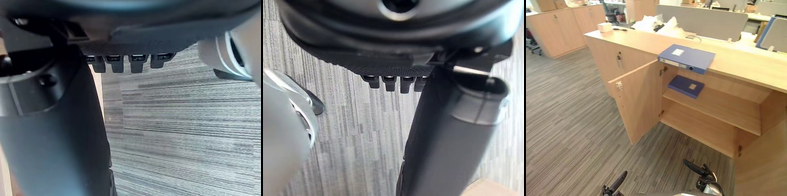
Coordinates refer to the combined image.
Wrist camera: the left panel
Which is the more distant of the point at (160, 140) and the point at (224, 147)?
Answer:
point at (160, 140)
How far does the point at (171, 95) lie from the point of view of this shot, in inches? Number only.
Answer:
25.6
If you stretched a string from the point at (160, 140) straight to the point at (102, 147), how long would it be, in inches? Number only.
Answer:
25.7
